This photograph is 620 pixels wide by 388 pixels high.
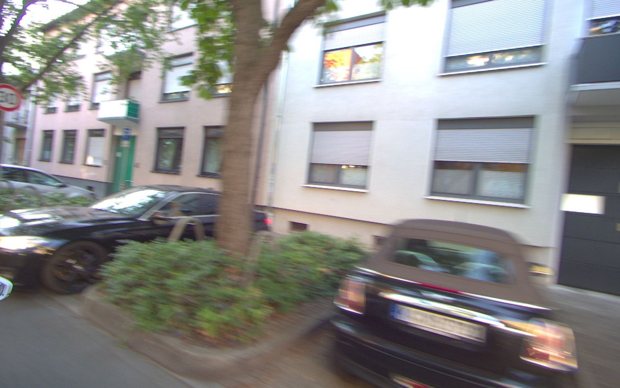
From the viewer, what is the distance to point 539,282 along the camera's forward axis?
2.33 metres

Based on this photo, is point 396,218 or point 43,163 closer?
point 396,218

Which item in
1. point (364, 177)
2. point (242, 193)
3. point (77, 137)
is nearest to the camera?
point (242, 193)

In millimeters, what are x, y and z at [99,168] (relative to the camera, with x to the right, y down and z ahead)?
(-11155, -1719, 16802)

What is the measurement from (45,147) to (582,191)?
28099 millimetres

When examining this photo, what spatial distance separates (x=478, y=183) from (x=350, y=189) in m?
3.21

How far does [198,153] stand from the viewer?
12.7m

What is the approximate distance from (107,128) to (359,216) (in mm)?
14817

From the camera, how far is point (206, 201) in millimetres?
6994

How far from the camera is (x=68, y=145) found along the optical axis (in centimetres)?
1998

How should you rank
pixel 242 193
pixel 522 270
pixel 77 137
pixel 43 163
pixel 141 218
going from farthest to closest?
pixel 43 163 → pixel 77 137 → pixel 141 218 → pixel 242 193 → pixel 522 270

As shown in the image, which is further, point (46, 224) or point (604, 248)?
point (604, 248)

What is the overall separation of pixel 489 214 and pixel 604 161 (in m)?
2.53

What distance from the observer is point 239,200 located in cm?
342

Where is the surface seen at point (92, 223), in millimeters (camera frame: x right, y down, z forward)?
(-2872, 259, 4187)

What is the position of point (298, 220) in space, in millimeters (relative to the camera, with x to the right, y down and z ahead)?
(-400, 530, 10194)

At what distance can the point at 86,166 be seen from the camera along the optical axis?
17.6 m

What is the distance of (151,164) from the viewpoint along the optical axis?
1439 centimetres

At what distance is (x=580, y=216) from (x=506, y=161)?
189 cm

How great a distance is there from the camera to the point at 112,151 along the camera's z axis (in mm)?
16590

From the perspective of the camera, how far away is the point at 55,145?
19959mm

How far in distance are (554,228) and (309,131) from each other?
262 inches

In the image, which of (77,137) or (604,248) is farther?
(77,137)
